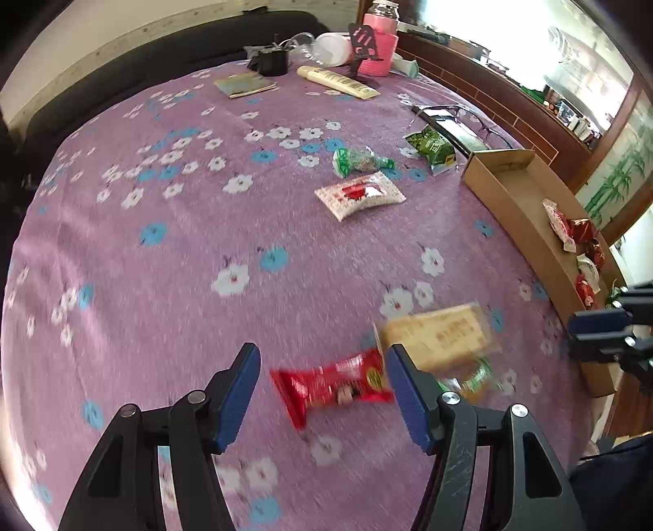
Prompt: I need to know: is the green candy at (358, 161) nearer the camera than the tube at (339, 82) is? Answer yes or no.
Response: yes

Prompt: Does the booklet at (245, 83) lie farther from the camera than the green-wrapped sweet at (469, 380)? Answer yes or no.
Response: yes

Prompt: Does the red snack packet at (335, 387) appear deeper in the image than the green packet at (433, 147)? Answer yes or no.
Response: no

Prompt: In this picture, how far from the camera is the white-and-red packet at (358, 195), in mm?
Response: I'd estimate 190 mm.

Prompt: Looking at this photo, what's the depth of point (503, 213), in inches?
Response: About 7.9 in from the camera.

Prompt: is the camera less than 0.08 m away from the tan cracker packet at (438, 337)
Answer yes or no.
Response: no

